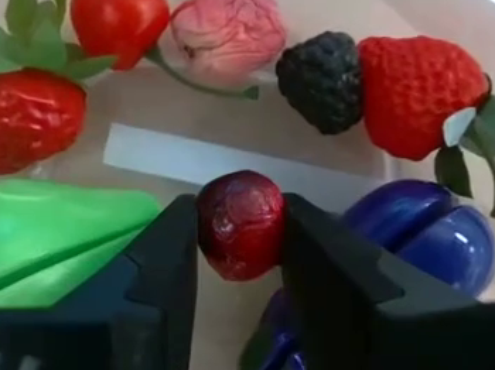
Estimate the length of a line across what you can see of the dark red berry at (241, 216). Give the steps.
Physical size ~ 2.4 cm
Opposite edges: (241, 171), (241, 281)
Apparent size = 281 - 171 = 110 px
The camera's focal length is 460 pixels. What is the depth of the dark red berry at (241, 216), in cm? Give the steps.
Depth = focal length * physical size / apparent size = 460 * 2.4 / 110 = 10.0 cm
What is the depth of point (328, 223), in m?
0.088
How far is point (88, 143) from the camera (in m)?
0.135
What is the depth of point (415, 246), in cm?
10.4
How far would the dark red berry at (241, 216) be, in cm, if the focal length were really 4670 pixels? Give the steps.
Depth = focal length * physical size / apparent size = 4670 * 2.4 / 110 = 101.9 cm
